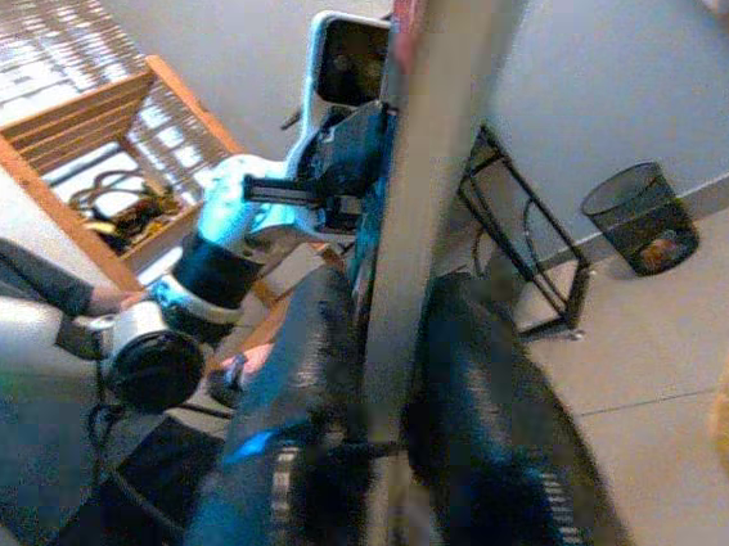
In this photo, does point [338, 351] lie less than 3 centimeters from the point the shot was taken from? No.
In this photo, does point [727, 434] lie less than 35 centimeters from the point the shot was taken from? No.
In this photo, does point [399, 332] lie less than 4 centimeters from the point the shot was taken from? No.
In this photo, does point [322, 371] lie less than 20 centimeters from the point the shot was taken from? Yes.
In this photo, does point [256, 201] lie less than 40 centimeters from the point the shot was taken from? Yes.
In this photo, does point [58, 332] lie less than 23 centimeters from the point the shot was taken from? No.
